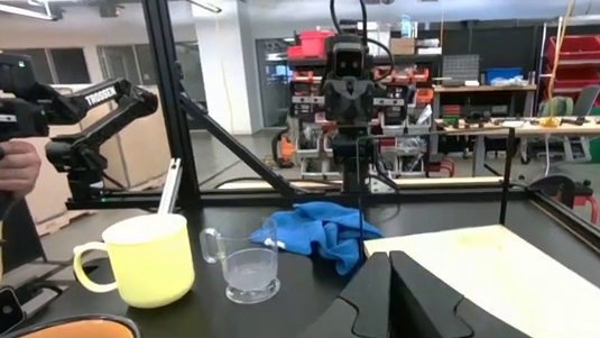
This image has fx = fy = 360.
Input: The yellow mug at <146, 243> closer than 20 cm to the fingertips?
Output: no
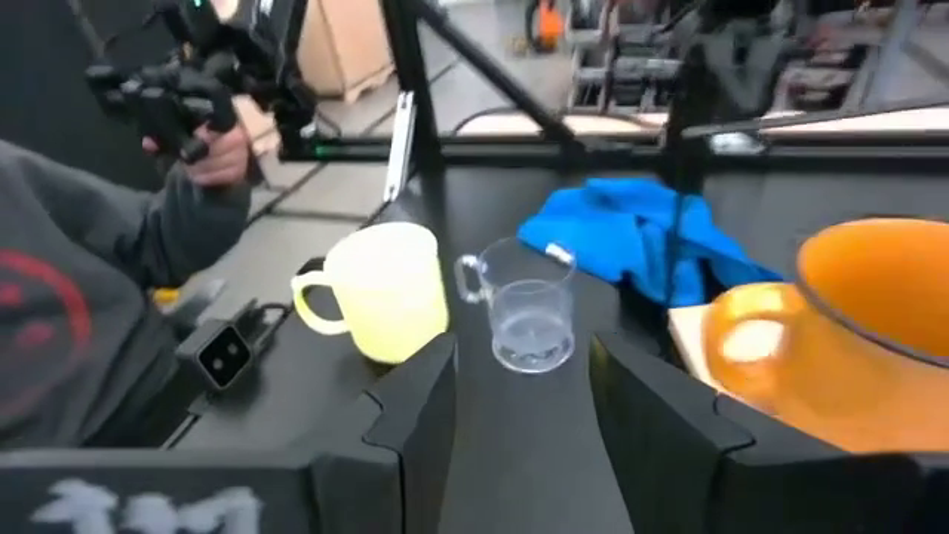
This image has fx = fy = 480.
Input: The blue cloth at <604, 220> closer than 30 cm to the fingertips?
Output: no
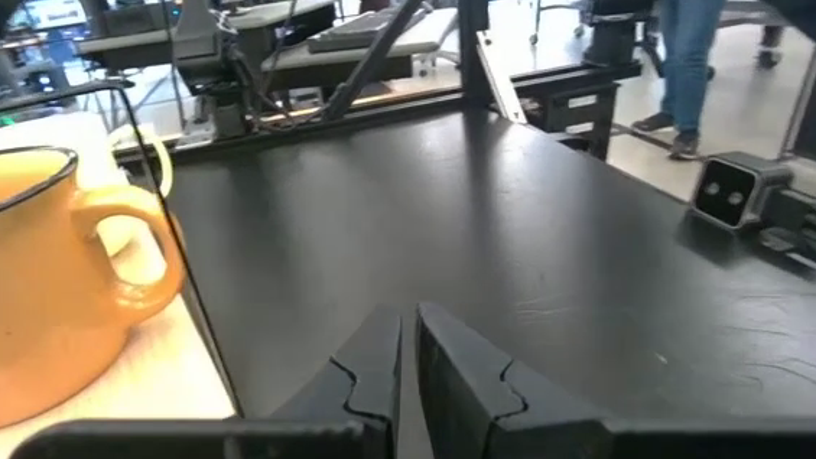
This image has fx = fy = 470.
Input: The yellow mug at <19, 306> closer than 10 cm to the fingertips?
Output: no
